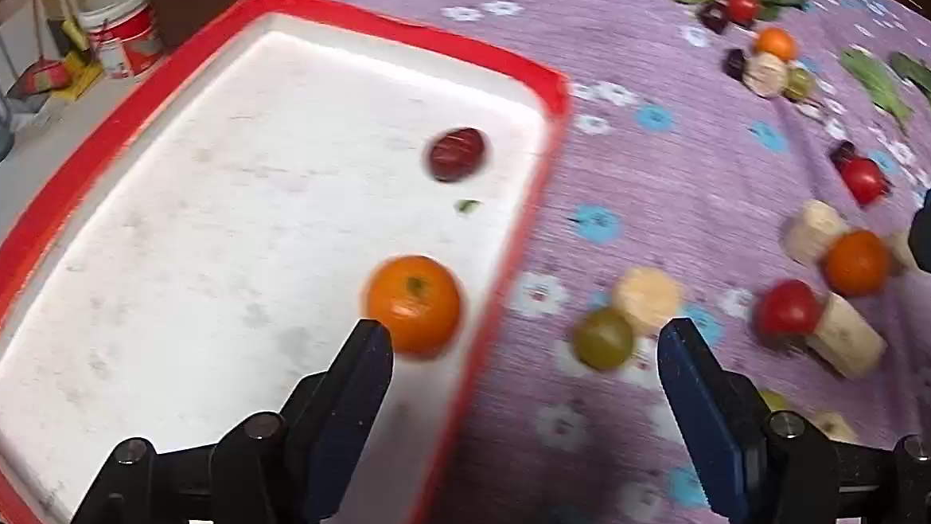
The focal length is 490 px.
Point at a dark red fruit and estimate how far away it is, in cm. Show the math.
Pixel: (457, 154)
Edge pixels: (428, 169), (486, 140)
Size in the image = sqrt((486 - 428)^2 + (169 - 140)^2) = 65 px
Real size: about 3.0 cm
Distance from the camera = focal length * real size / size in the image = 490 * 3.0 / 65 = 22.6 cm
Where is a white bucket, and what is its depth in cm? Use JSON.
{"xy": [120, 21], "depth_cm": 115.9}
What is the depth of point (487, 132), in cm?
25.3
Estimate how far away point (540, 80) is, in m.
0.258
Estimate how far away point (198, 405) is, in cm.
13.6
